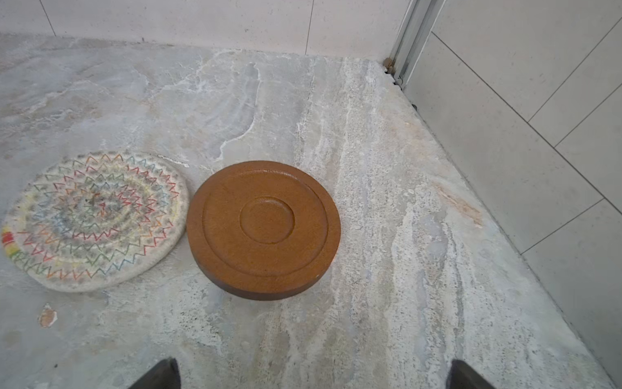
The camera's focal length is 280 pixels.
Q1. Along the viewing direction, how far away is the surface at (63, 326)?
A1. 6 inches.

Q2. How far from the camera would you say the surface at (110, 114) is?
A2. 10 inches.

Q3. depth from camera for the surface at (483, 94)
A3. 13 inches.

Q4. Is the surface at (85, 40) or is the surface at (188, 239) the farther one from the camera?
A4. The surface at (85, 40).

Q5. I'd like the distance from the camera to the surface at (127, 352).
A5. 5 inches.

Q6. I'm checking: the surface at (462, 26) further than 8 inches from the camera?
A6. Yes.

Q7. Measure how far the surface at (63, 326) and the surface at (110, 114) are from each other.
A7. 7 inches.

